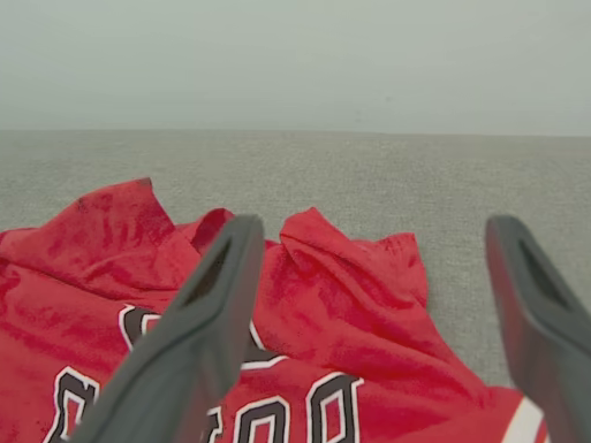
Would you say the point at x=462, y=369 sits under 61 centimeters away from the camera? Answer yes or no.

yes

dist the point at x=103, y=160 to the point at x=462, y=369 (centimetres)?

37.5 centimeters

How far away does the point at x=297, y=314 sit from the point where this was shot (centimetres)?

29.2 centimeters

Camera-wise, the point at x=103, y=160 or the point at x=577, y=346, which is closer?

the point at x=577, y=346

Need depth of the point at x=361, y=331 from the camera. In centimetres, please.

27.7 centimeters

